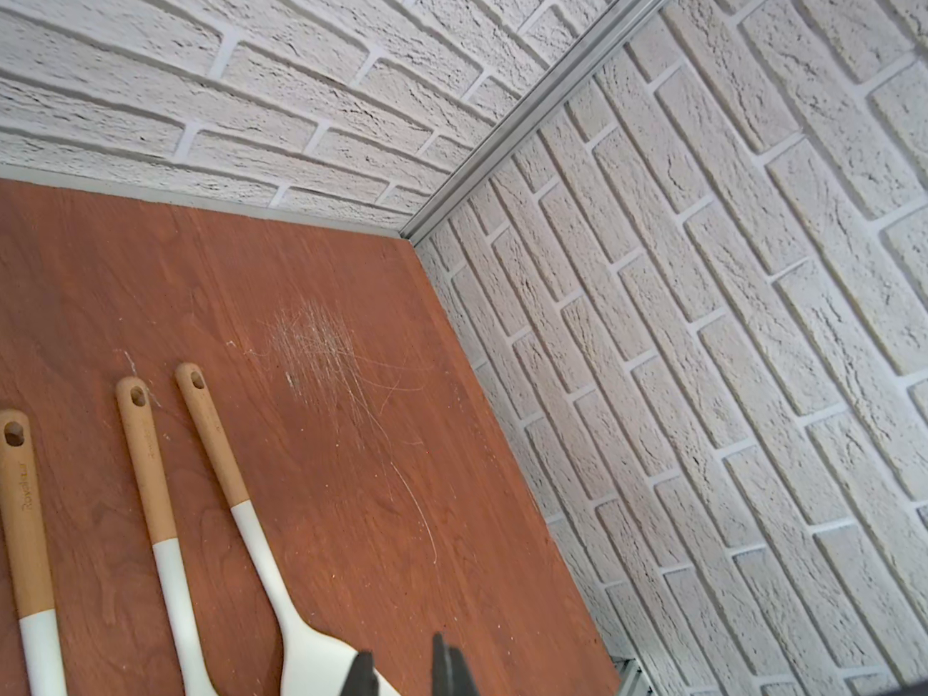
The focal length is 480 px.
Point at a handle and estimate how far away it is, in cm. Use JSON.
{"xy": [8, 425], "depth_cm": 31.4}
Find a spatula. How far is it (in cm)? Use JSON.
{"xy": [317, 657], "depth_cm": 39.0}
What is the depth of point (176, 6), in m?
0.368
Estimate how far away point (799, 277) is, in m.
0.531
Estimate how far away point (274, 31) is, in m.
0.413
